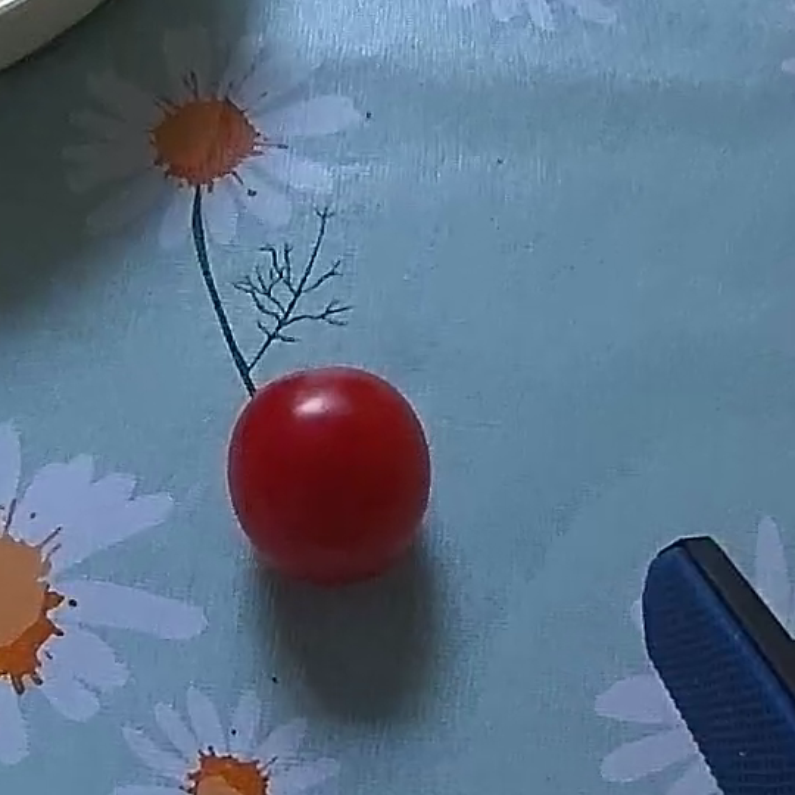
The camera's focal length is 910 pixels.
Input: Find the distance between the red tomato @ <324, 446> and the blue cloth @ <561, 74>. A rough figure will do.
Output: 11 centimeters
Input: Depth-wise, which is further back, the red tomato @ <324, 446> or the blue cloth @ <561, 74>?
Output: The blue cloth
Input: I'm curious how wide the red tomato @ <324, 446> is. A rough figure will do.
Output: 3 centimeters
